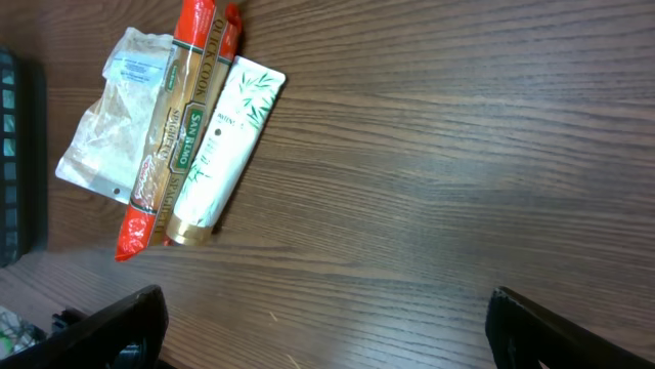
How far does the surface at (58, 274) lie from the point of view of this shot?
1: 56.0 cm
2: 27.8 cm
1
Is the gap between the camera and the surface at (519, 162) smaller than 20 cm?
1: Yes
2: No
2
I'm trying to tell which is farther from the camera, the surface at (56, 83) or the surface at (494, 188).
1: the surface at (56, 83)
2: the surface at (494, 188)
1
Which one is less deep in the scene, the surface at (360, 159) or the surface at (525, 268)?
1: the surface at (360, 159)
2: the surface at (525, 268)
2
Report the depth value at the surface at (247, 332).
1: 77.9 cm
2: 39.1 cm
2
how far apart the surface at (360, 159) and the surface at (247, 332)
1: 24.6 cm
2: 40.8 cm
1
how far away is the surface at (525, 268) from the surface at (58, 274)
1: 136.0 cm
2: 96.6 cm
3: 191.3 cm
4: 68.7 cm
4
